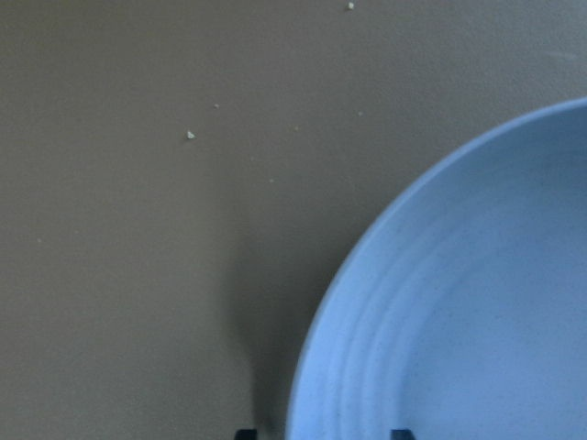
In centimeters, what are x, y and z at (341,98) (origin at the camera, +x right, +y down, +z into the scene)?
(1.7, -4.5, 15.6)

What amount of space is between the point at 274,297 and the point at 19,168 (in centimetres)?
10.1

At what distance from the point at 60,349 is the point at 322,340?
9.5 centimetres

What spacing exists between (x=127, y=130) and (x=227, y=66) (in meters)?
0.042

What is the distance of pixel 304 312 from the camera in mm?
160

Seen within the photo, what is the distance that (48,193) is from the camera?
0.493 ft

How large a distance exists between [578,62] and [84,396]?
22.4 centimetres

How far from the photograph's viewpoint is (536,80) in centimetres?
16.1

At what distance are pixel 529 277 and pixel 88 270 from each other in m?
0.163

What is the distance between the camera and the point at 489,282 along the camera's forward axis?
0.161 m

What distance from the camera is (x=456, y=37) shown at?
15.8cm

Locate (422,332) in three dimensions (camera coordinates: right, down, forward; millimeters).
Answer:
(48, 41, 159)

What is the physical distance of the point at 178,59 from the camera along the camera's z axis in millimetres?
151

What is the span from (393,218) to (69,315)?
0.391 ft

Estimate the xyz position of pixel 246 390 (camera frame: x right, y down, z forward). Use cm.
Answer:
(-1.8, 6.3, 16.0)

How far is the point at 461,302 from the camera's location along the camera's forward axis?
0.525 feet

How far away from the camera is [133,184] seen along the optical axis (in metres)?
0.152

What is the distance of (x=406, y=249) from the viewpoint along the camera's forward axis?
0.482ft
